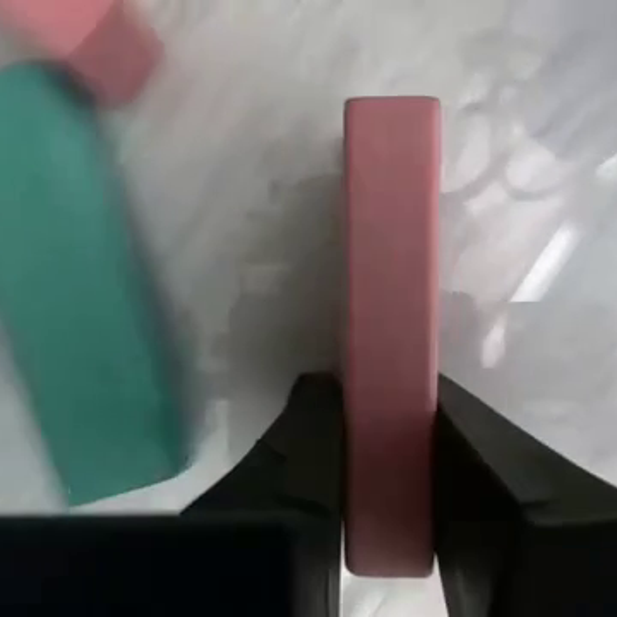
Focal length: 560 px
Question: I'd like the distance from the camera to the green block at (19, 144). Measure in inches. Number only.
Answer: 3.6

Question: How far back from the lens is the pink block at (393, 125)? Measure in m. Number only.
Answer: 0.081

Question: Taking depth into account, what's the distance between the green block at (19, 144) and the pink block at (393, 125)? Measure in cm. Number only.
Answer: 6.2

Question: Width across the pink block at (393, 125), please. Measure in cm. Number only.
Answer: 1.3

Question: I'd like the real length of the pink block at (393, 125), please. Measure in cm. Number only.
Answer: 7.2

